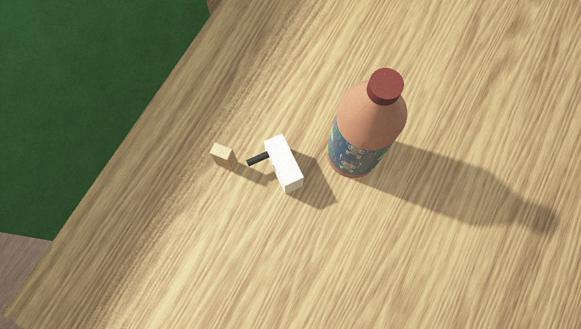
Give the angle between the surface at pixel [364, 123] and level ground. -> 61°
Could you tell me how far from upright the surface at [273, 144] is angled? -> 90°
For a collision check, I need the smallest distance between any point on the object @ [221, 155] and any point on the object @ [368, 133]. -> 118 millimetres
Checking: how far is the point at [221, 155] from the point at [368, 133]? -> 184 millimetres
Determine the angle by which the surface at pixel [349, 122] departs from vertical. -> 29°
